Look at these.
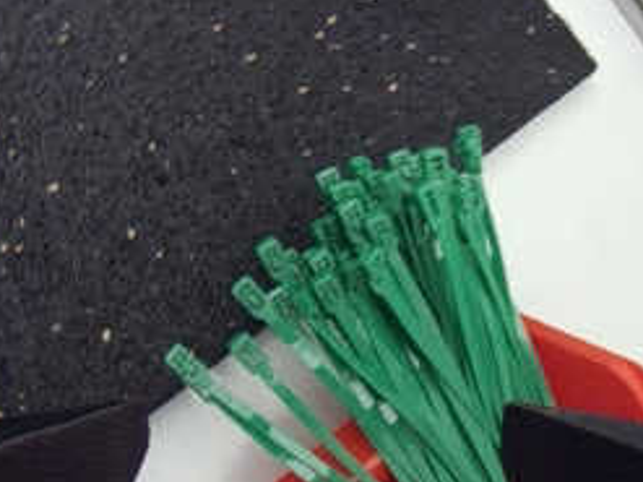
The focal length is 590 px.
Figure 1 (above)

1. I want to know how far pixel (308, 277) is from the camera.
It's about 0.201 metres away.
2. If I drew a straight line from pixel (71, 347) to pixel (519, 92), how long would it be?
roughly 0.275 metres
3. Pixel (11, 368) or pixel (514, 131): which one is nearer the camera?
That would be pixel (11, 368).
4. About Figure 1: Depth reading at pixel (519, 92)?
I'd estimate 0.326 metres.
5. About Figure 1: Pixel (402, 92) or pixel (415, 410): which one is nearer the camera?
Pixel (415, 410).
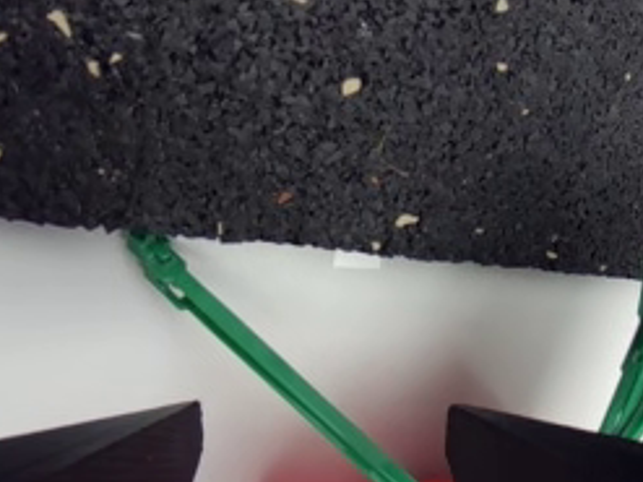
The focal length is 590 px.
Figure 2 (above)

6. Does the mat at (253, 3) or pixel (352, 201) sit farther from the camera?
pixel (352, 201)
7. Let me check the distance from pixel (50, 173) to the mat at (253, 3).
Around 0.054 metres.
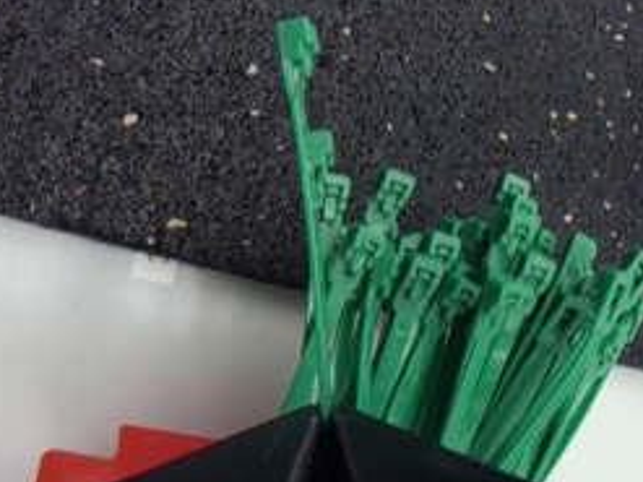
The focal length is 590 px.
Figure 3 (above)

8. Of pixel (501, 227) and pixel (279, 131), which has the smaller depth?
Pixel (501, 227) sits closer.
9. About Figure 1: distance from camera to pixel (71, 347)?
0.243 metres or so.
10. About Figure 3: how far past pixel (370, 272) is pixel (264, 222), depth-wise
Just about 0.066 metres.
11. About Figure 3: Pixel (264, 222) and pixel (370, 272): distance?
About 0.074 metres, straight-line.
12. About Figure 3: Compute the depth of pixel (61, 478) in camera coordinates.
It's 0.118 metres away.
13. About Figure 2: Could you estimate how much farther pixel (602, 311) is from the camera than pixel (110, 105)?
The gap is 0.097 metres.
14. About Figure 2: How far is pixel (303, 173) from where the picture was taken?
Close to 0.134 metres.
